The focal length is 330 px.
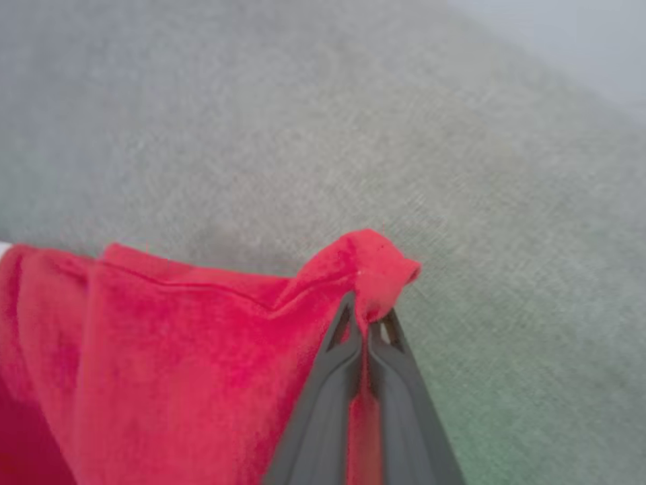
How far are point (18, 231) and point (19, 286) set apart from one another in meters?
0.050

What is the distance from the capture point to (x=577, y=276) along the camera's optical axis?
142 millimetres

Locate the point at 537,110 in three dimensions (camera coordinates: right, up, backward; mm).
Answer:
(119, 74, -170)

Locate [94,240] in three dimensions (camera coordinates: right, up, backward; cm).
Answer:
(-12.1, 0.1, -18.8)

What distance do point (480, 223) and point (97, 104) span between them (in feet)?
0.778

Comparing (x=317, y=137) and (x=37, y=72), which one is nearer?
(x=317, y=137)

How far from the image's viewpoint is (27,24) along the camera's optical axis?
25.7 centimetres

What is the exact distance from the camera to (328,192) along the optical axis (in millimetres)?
172

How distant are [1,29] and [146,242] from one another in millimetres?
240

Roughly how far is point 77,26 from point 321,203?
0.756ft

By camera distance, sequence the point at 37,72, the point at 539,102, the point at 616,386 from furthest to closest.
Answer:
the point at 37,72 → the point at 539,102 → the point at 616,386

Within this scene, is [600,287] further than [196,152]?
No

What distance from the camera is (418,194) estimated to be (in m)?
0.165

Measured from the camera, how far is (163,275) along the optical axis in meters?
0.159

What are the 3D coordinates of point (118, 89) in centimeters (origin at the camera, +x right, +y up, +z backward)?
(-12.7, 9.5, -21.7)

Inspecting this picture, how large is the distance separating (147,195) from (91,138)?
0.059 meters

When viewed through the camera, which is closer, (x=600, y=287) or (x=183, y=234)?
(x=600, y=287)

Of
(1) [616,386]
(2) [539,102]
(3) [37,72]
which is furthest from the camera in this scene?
(3) [37,72]

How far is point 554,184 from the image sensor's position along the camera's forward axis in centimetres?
15.7

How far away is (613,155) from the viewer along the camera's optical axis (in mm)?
157

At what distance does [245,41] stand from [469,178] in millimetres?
163

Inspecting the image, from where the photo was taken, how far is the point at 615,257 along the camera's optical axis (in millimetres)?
142

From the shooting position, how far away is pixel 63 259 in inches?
6.71
